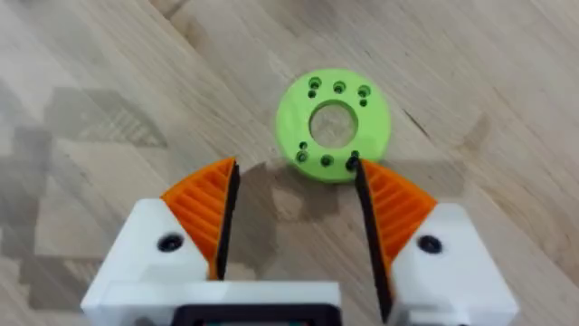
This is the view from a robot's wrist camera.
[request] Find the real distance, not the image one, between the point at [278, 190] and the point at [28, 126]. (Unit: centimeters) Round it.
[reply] 22 centimeters
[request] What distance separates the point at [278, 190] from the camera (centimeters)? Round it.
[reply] 27 centimeters
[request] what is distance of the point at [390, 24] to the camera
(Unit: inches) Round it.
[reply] 11 inches
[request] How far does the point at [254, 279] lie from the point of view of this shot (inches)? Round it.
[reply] 10 inches
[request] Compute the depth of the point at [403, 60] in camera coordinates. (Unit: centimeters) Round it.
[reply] 28 centimeters
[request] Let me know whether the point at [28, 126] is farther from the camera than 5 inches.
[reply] yes
